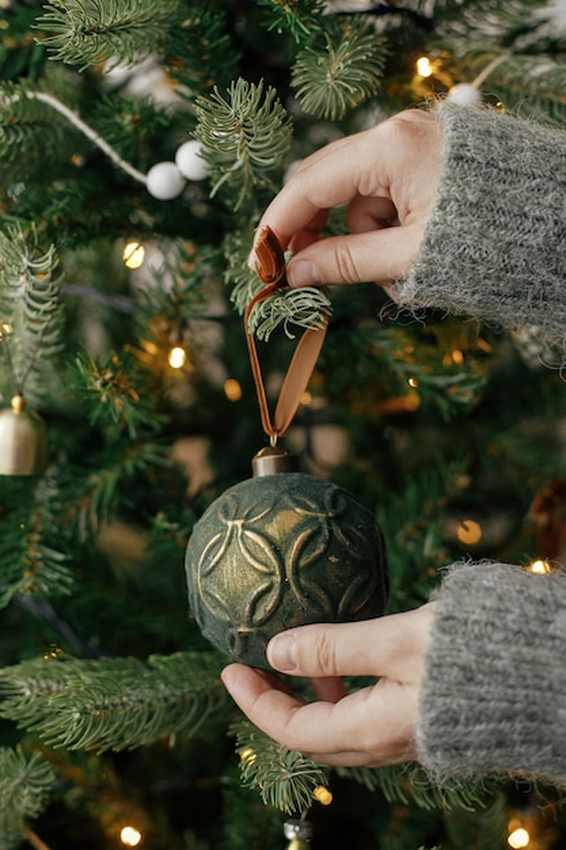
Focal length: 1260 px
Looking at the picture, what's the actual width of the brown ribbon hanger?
1.2 inches

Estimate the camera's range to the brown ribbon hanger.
20.1 inches

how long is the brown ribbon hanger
3.3 inches

